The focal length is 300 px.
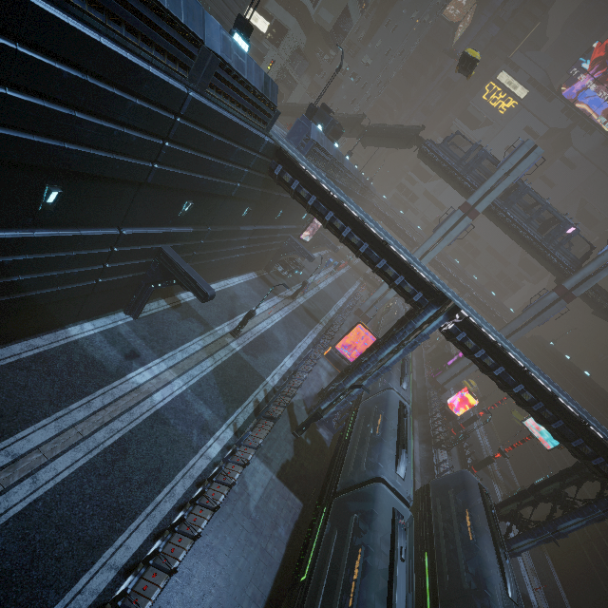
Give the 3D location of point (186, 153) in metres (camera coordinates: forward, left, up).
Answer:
(12.07, 4.66, 5.98)

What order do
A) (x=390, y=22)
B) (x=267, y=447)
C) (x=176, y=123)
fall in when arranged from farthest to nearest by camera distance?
1. (x=390, y=22)
2. (x=267, y=447)
3. (x=176, y=123)

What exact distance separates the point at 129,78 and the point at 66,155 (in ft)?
9.10

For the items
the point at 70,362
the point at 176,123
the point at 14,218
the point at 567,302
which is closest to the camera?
the point at 14,218

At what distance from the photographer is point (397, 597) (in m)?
9.39

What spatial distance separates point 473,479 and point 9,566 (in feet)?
74.1

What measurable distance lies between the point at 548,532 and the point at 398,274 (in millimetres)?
17377

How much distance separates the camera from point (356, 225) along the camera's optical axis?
1672 cm

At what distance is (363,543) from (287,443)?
23.2 feet

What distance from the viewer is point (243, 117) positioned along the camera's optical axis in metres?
13.8

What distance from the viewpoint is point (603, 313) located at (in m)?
35.7

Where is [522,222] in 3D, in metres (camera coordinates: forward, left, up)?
(34.78, -25.05, 9.29)

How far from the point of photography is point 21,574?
8516 millimetres

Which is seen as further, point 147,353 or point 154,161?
point 147,353

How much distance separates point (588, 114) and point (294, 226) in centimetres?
9747

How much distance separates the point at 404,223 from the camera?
7550cm

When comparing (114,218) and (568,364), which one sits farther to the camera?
(568,364)

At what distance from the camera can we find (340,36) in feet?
141

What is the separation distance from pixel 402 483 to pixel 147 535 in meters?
19.8

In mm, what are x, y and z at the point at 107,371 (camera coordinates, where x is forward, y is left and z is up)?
(14227, 9181, -3179)

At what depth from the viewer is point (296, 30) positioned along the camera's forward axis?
39531mm

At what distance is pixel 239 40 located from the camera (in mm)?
12672

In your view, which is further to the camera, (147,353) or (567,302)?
(567,302)
